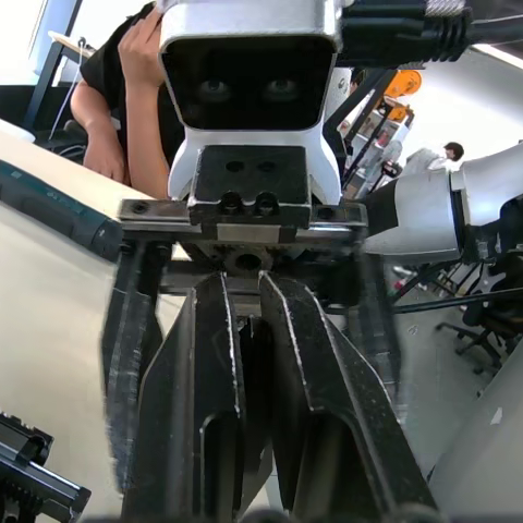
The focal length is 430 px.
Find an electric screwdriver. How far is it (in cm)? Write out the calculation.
Position in the image: (47, 202)
Edge pixels: (42, 222), (59, 190)
Span in the image = sqrt((59 - 42)^2 + (222 - 190)^2) = 36 px
Actual span ≈ 3.8 cm
Distance from the camera = focal length * actual span / span in the image = 430 * 3.8 / 36 = 45.4 cm
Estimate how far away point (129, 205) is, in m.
0.14
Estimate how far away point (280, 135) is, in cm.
12.5
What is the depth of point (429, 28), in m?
0.11
